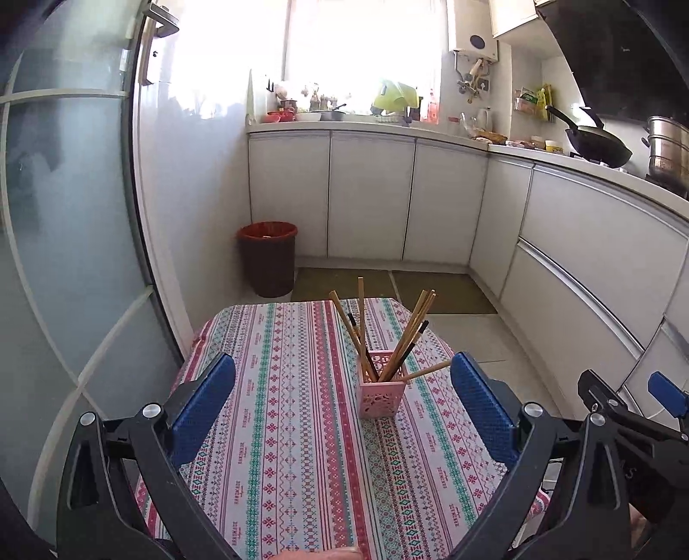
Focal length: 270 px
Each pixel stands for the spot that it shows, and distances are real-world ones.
> dist the spot at (x=127, y=198) to the spot at (x=352, y=237)? Round it.
roughly 1.1 metres
> What's the depth to the spot at (x=427, y=476)? Round it.
roughly 0.3 metres
> Find the distance between the spot at (x=365, y=69) and the spot at (x=427, y=476). Round it.
roughly 2.1 metres
> Give me the depth of the spot at (x=127, y=198). Round it.
roughly 0.3 metres
